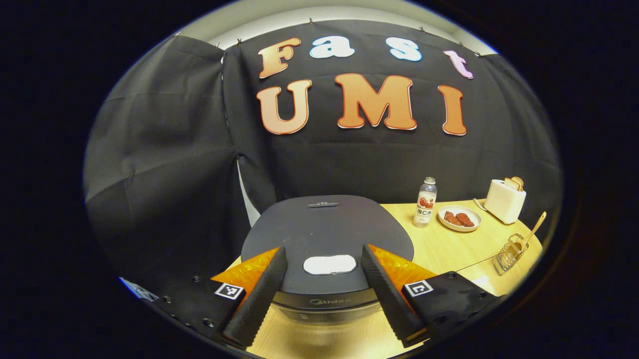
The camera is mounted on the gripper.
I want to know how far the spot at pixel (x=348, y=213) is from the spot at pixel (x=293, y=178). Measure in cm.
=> 61.1 cm
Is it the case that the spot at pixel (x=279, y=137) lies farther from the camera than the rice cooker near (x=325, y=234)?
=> yep
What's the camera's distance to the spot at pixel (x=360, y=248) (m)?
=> 0.154 m
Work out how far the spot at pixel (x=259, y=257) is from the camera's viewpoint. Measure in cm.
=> 11.7 cm
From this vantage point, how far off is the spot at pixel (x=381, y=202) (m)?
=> 0.729 m
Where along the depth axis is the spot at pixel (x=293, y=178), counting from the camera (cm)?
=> 81.4 cm
